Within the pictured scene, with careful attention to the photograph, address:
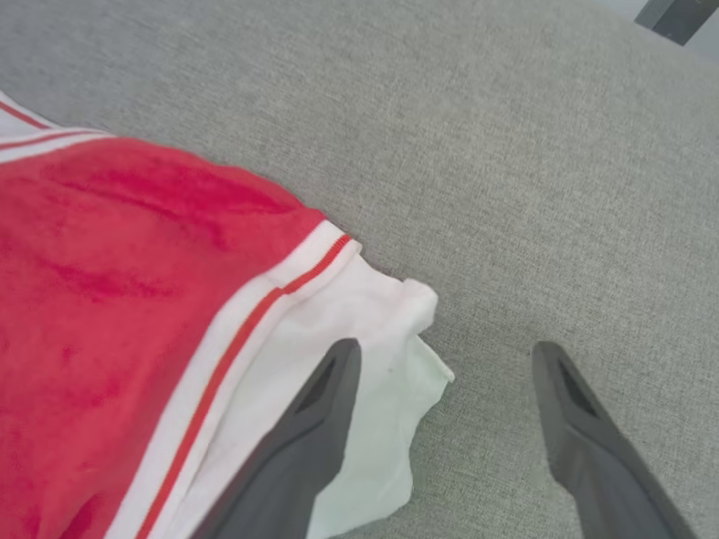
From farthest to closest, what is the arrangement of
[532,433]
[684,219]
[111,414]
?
[684,219]
[532,433]
[111,414]

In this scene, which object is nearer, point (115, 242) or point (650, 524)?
point (650, 524)

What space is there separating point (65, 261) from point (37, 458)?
5.9 centimetres

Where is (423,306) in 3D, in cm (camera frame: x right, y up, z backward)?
(2.2, -1.3, -15.6)

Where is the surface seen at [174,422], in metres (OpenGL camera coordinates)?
(-0.056, -0.047, -0.148)

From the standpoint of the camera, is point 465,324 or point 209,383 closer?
point 209,383

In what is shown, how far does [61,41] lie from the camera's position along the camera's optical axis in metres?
0.202

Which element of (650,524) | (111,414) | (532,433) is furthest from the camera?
(532,433)

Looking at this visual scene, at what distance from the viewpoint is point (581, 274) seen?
0.189 meters

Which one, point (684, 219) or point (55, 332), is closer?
point (55, 332)

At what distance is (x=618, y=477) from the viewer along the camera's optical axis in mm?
64

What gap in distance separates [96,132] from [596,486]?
0.198 metres

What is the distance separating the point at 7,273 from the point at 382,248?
4.77 inches

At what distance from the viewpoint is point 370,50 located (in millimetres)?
213

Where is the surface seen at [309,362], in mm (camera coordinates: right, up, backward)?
(-16, -30, -150)

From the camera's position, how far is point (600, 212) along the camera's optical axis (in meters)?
0.199

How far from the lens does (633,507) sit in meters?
0.059

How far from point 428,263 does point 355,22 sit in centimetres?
12.3

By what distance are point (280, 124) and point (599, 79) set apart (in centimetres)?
16.8

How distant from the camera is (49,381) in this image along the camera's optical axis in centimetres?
14.9

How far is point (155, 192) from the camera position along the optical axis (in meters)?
0.169

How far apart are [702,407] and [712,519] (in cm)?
4.7

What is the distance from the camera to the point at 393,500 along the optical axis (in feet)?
0.517
